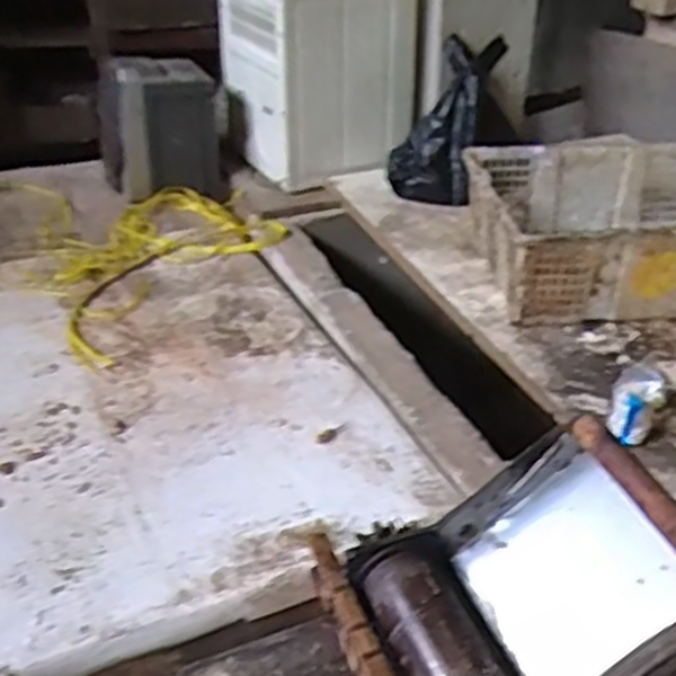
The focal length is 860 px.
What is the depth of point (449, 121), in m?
1.621
